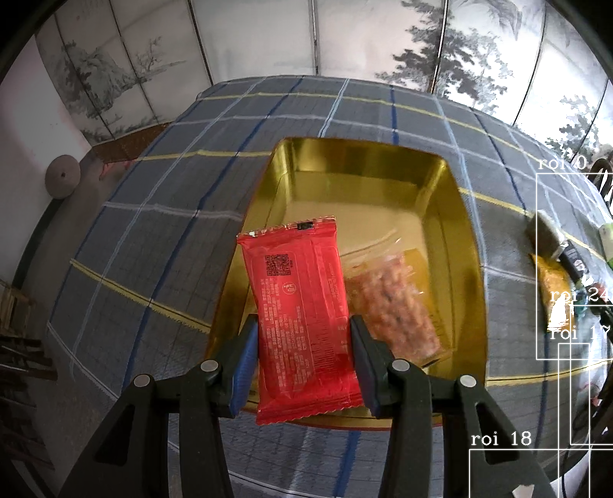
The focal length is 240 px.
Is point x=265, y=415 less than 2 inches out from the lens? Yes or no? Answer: No
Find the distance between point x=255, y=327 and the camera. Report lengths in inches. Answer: 4.2 inches
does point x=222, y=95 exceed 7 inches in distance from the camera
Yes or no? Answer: Yes
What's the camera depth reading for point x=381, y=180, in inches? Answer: 9.5 inches
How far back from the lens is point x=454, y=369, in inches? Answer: 5.7 inches
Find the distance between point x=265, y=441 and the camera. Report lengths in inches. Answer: 5.2 inches
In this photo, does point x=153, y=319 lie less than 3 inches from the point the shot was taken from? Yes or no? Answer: No
